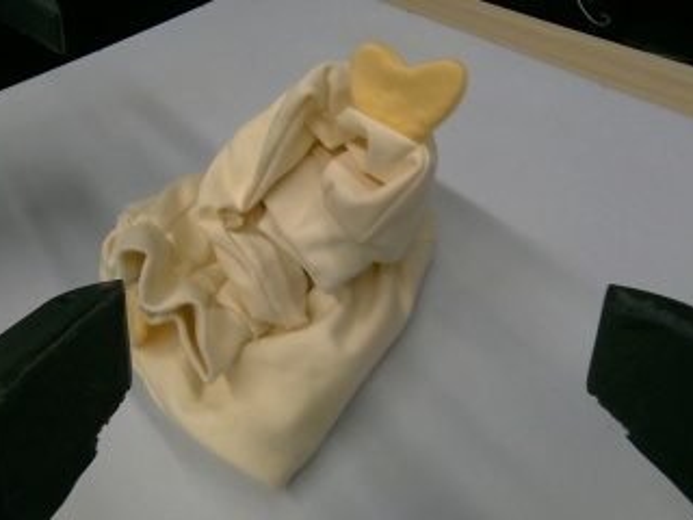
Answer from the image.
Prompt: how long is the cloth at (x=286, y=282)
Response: about 17.0 centimeters

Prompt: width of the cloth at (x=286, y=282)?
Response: about 11.6 centimeters

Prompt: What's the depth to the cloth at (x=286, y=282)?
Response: about 20.7 centimeters

